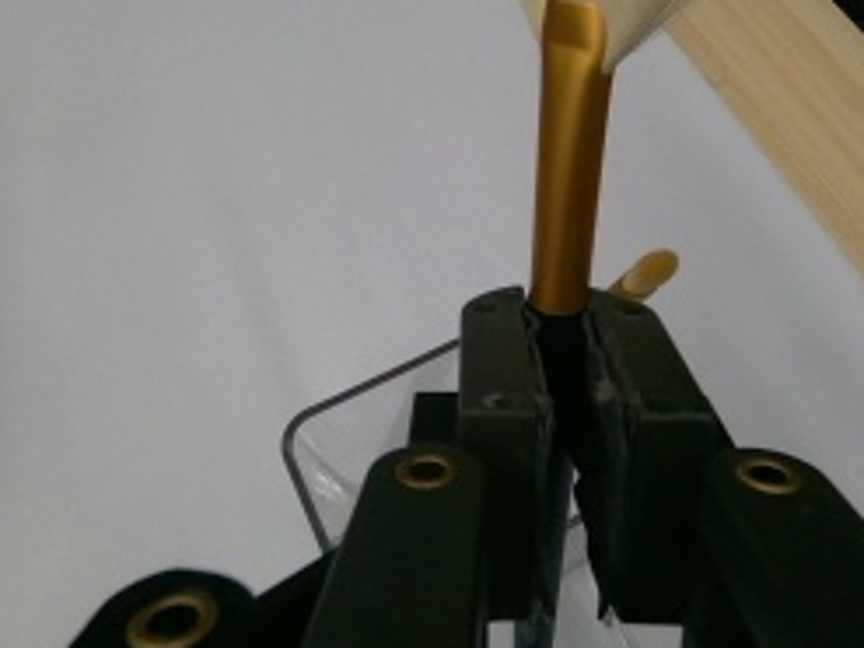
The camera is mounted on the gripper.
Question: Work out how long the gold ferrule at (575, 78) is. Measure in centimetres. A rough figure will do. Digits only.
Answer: 4

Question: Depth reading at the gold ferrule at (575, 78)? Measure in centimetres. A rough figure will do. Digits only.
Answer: 8

